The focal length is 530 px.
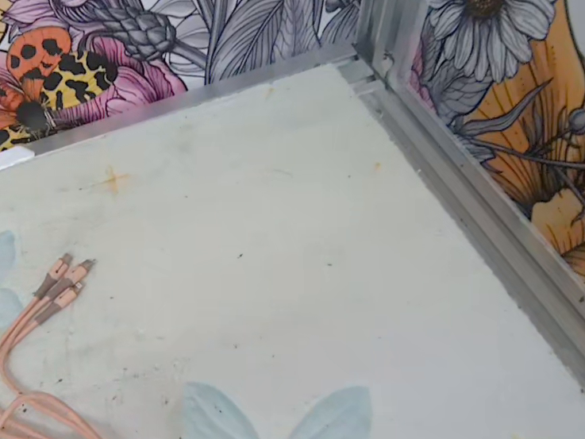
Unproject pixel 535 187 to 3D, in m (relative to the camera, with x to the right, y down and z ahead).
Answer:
(0.160, -0.015, 0.455)

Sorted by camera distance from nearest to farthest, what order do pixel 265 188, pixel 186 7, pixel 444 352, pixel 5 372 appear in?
pixel 5 372, pixel 444 352, pixel 265 188, pixel 186 7

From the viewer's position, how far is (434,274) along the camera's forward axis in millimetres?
368

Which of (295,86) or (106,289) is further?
(295,86)

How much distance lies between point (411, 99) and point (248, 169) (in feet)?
0.578

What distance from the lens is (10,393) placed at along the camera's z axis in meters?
0.286

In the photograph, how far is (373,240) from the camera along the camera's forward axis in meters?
0.382

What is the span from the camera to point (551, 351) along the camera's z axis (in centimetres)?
34.1

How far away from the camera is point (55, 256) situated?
356 millimetres

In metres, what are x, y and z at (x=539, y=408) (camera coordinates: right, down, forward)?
(0.123, 0.095, 0.317)

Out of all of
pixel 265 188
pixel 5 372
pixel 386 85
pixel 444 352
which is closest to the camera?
pixel 5 372

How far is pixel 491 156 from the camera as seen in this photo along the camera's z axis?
0.488m

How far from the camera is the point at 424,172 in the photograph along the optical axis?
42.7cm

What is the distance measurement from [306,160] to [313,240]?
72 millimetres

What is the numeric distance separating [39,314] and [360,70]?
34.3 cm

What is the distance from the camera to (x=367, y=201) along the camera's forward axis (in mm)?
404

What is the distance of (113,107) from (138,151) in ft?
0.263

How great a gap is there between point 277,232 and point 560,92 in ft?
0.630

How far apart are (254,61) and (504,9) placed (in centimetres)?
18.8

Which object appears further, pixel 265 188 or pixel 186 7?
pixel 186 7

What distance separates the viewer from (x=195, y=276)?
353mm

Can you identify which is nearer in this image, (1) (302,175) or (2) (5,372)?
(2) (5,372)

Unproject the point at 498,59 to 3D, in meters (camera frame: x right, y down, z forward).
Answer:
(0.133, -0.099, 0.463)
